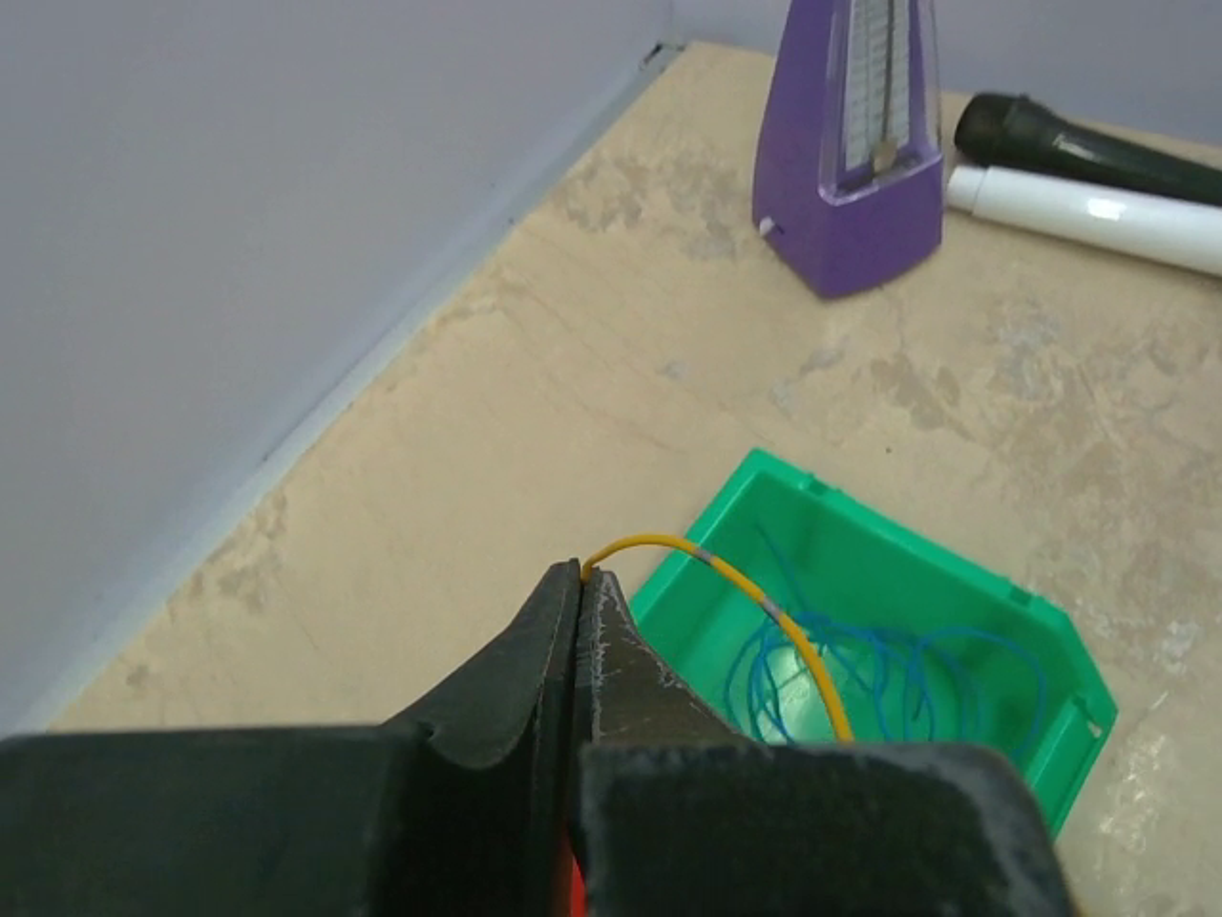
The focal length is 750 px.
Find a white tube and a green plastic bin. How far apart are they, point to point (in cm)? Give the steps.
White tube: at (1152, 228), depth: about 43.9 cm
Green plastic bin: at (867, 572), depth: about 33.3 cm
Difference in the image plane: about 28.0 cm
Depth difference = 43.9 - 33.3 = 10.6 cm
Straight-line distance = sqrt(difference in the image plane^2 + depth difference^2) = sqrt(28.0^2 + 10.6^2) = 29.9 cm
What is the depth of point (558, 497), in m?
0.43
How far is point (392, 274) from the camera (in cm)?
53.1
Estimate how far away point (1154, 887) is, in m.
0.29
